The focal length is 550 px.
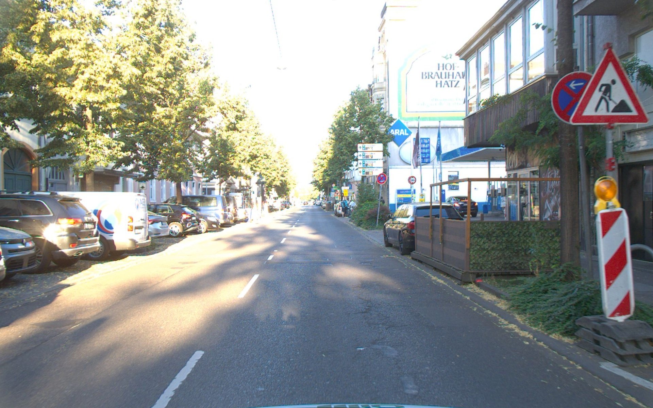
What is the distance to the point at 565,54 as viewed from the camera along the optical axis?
7676mm

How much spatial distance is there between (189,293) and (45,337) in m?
2.99

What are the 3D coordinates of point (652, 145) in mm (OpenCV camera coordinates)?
(7246, -1184, 12402)

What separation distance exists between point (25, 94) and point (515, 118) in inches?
566

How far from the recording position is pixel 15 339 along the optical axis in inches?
259

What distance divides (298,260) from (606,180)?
814cm

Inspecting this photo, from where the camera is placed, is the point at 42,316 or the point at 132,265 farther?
the point at 132,265

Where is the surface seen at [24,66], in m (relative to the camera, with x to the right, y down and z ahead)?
(-9.06, -3.78, 16.21)

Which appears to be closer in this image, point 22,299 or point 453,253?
point 22,299

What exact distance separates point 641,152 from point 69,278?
43.4 feet

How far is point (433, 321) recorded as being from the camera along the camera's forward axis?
7193 mm

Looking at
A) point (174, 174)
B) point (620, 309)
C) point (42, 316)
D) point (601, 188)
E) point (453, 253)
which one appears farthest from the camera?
point (174, 174)

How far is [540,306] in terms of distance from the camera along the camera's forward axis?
714 centimetres

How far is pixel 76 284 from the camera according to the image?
11297mm

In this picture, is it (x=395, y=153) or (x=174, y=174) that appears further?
(x=395, y=153)

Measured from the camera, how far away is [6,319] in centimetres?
777

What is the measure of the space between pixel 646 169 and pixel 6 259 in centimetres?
1329

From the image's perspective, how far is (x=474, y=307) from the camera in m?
8.12

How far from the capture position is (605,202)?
13.9 m

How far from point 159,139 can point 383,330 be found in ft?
84.7

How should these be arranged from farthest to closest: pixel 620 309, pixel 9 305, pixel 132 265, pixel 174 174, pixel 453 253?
pixel 174 174 → pixel 132 265 → pixel 453 253 → pixel 9 305 → pixel 620 309

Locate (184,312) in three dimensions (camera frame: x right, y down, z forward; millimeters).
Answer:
(-2086, 1514, 7768)

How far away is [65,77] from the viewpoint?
55.1 feet
